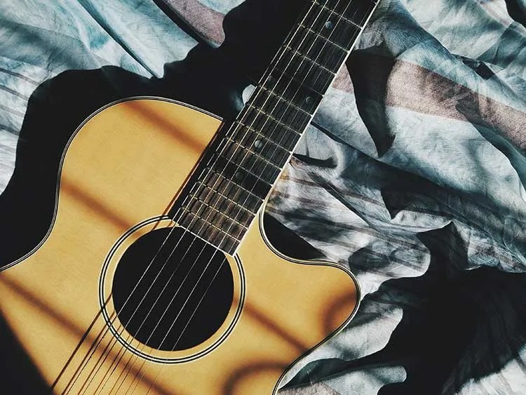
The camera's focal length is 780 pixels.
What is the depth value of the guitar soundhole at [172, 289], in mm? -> Around 672 mm.
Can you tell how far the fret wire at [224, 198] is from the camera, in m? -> Around 0.615 m.
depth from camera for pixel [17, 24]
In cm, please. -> Around 67.7 cm.
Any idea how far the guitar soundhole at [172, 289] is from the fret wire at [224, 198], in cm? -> Around 10.8 cm.
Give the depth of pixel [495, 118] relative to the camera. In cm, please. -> Around 64.0 cm.
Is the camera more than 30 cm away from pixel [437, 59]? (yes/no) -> Yes.
